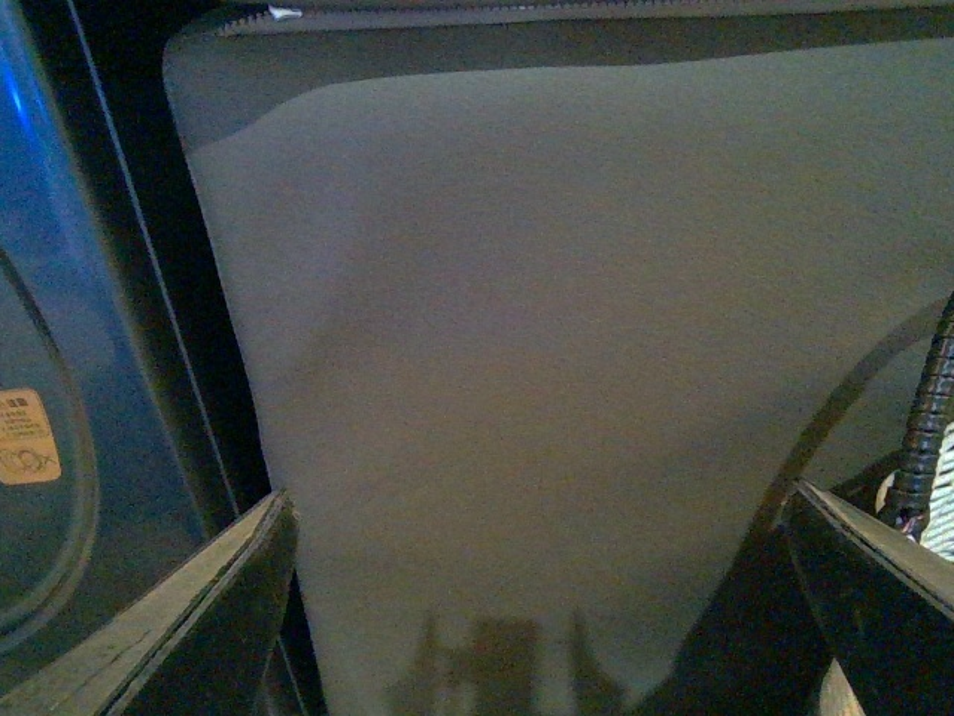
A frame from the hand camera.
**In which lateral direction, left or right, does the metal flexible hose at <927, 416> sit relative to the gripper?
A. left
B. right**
B

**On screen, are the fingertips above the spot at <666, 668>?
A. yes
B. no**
A

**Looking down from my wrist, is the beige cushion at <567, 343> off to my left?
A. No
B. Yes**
A

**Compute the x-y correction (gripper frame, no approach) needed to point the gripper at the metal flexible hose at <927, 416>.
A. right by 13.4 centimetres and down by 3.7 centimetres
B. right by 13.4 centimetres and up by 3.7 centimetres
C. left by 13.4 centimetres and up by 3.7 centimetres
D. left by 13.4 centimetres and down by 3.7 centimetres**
A

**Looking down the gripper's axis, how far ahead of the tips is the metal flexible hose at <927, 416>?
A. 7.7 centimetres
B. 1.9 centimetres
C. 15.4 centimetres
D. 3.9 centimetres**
A

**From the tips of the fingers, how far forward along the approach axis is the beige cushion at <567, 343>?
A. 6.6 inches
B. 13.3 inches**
A

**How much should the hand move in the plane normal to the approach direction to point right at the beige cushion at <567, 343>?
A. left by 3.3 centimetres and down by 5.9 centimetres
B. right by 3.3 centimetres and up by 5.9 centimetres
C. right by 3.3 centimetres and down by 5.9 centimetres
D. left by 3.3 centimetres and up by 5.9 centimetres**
C

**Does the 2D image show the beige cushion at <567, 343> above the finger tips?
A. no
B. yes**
B

